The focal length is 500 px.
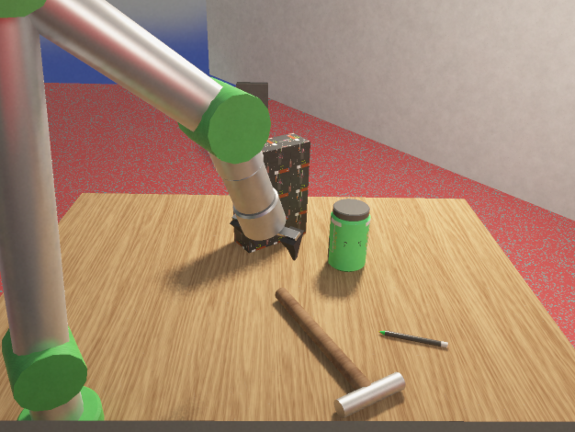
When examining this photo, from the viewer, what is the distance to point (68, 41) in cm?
46.2

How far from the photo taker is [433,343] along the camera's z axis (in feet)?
2.746

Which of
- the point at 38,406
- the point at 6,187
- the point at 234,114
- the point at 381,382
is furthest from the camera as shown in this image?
the point at 381,382

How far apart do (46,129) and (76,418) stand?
382 millimetres

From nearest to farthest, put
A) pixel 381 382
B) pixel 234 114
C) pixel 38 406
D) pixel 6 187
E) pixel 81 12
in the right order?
pixel 81 12 < pixel 6 187 < pixel 234 114 < pixel 38 406 < pixel 381 382

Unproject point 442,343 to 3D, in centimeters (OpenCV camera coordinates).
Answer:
(25.8, 21.2, 83.4)

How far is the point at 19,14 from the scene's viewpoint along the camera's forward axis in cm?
41.9

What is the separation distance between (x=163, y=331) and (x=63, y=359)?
28.1cm

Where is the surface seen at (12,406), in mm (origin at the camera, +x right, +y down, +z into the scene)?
(-389, 270, 711)

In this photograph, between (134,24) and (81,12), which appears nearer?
(81,12)

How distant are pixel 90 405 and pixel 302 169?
609 millimetres

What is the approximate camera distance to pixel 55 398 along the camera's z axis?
596mm

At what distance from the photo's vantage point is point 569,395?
753mm

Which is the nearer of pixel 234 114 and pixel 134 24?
pixel 134 24

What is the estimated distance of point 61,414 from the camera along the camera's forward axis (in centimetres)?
62.7

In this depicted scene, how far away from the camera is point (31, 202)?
19.72 inches

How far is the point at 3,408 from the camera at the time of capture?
2.323 feet

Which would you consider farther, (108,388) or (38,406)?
(108,388)

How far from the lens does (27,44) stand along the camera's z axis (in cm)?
44.7

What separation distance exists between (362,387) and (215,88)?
46.7 centimetres

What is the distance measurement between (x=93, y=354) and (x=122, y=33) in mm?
536

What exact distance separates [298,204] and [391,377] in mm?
467

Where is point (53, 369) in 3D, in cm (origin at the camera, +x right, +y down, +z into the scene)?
(-26.9, 17.6, 57.8)
